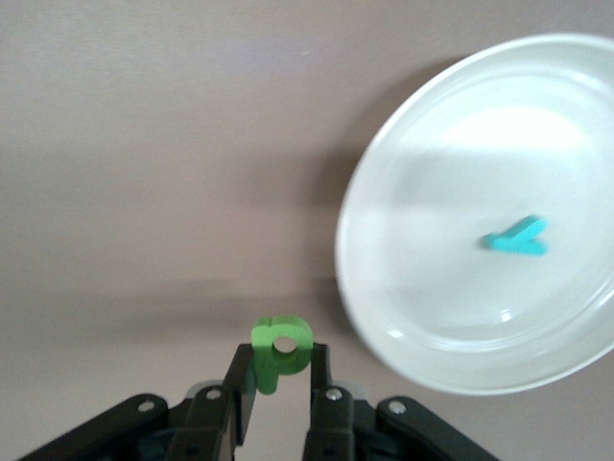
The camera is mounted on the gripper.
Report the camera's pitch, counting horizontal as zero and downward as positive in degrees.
72°
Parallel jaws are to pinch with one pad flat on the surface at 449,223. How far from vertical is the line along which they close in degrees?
2°
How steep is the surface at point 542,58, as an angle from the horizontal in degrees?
44°
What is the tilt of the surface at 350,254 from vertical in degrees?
46°
